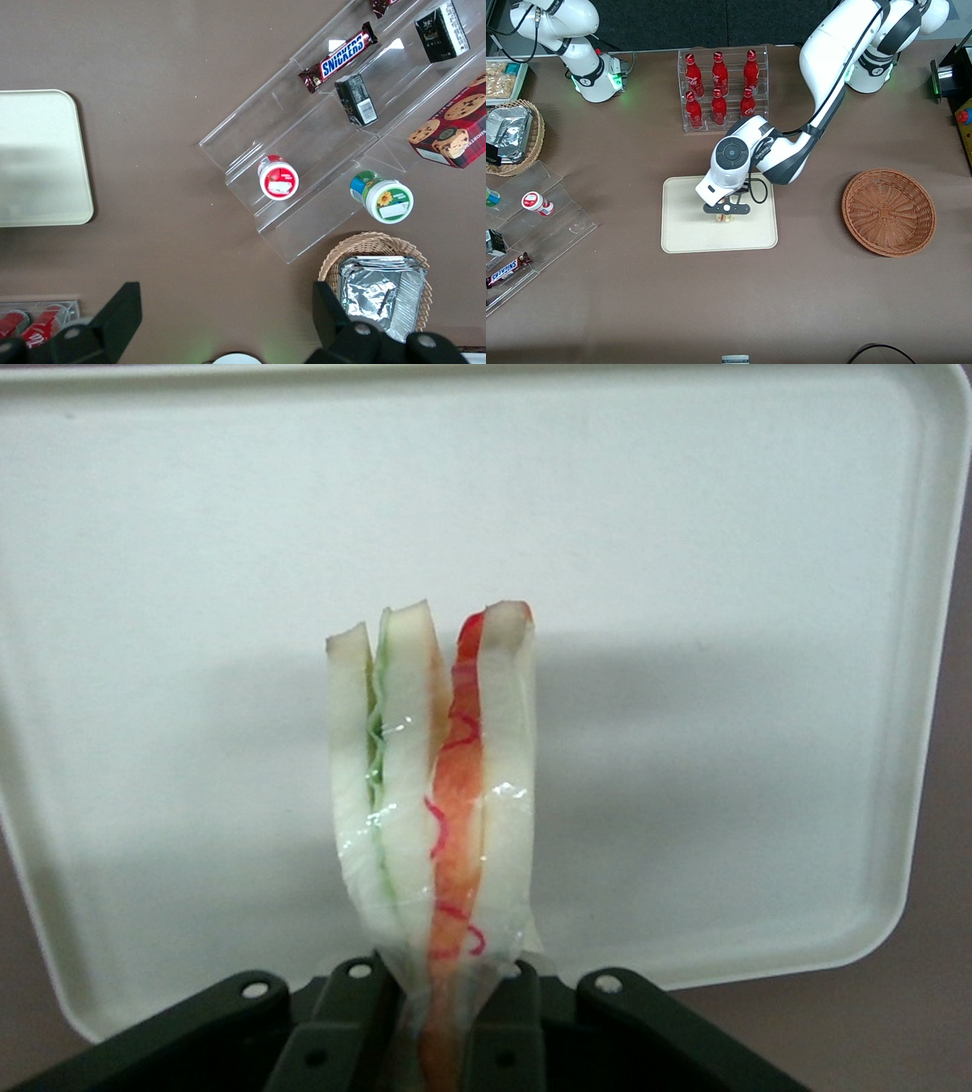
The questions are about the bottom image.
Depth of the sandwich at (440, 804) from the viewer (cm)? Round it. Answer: 12 centimeters.
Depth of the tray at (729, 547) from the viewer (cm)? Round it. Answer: 23 centimeters.
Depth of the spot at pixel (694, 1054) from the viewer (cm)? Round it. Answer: 9 centimeters.
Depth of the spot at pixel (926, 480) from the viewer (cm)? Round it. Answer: 23 centimeters.
